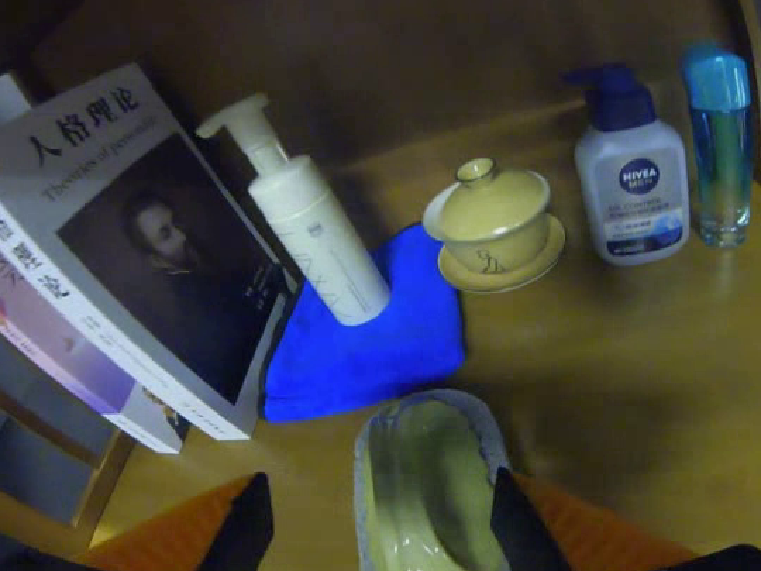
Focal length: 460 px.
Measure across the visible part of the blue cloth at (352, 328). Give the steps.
True size ≈ 12.5 cm
Endpoints: (272, 356), (455, 293)
Size in the image = sqrt((455 - 272)^2 + (356 - 293)^2) = 194 px
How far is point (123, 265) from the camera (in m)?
0.221
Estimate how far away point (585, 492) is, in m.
0.176
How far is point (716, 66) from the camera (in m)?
0.154
